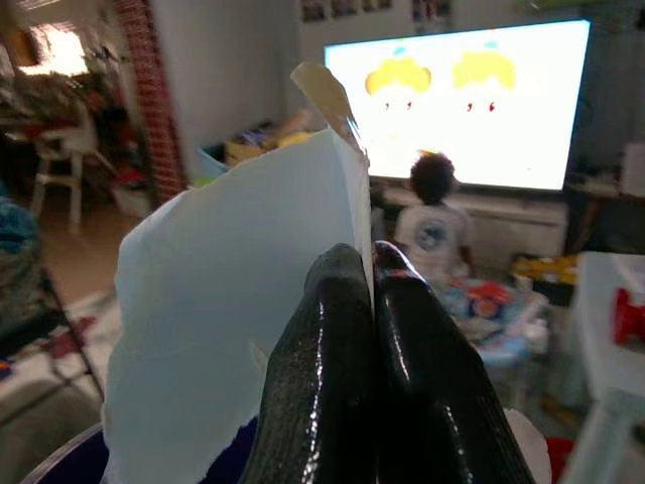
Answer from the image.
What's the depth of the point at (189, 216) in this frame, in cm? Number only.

13.4

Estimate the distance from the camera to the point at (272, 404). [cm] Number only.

5.8

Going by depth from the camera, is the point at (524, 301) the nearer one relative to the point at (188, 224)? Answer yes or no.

no

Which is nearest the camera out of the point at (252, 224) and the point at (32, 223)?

point at (252, 224)

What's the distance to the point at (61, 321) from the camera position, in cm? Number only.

102.7

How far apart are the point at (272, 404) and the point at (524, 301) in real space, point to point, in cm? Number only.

127.7

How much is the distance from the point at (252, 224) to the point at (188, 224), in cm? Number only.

2.2

